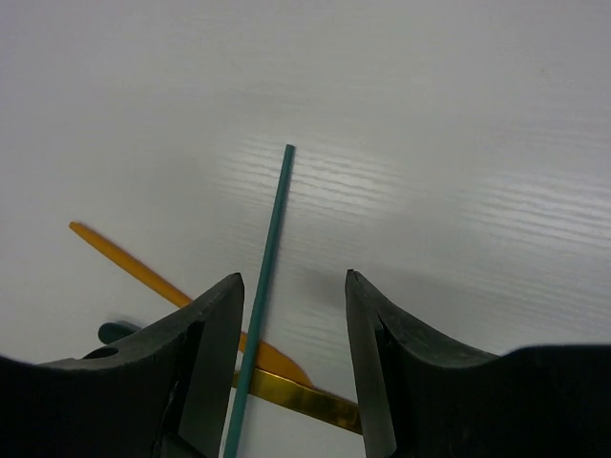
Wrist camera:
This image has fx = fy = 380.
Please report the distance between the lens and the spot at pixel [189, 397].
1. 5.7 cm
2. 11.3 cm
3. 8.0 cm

3

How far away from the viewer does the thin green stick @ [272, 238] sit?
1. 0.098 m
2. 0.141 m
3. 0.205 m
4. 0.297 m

3

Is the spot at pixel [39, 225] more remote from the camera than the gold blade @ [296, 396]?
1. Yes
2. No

1

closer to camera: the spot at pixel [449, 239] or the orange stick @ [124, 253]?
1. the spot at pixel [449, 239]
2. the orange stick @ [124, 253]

1

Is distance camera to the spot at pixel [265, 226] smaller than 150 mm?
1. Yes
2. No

2

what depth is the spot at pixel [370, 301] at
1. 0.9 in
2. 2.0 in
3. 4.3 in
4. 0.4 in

3

